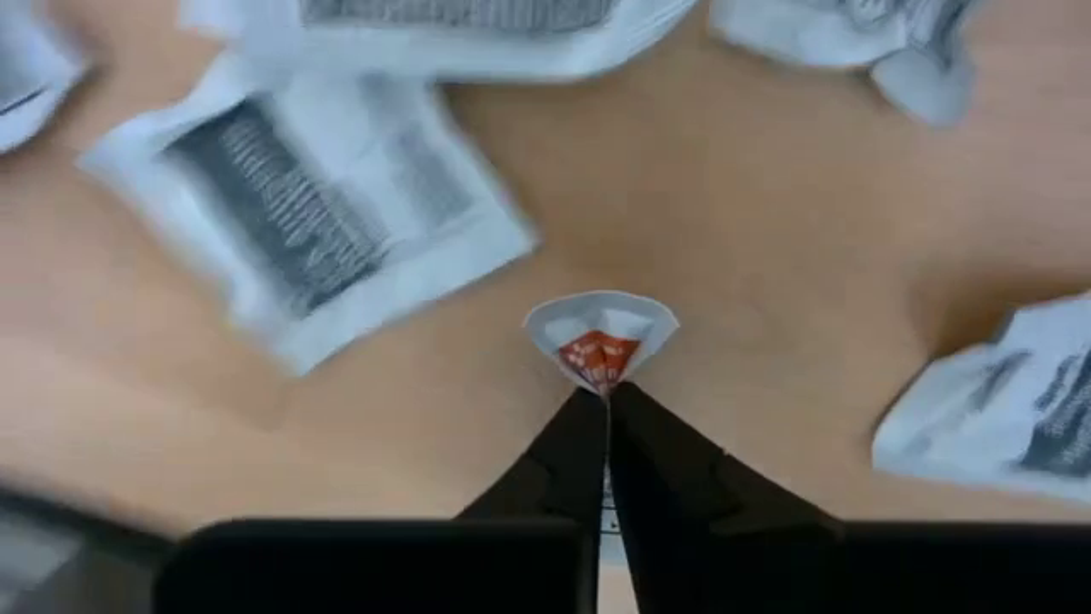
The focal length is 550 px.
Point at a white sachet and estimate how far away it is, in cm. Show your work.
Pixel: (437, 40)
Opposite edges: (230, 40), (655, 40)
Apparent span = 655 - 230 = 425 px
True span ≈ 6.3 cm
Distance = focal length × true span / apparent span = 550 × 6.3 / 425 = 8.2 cm
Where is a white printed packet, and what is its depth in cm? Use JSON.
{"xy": [309, 179], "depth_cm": 9.1}
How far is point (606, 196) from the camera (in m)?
0.094
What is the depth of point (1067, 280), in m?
0.096
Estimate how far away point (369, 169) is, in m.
0.090
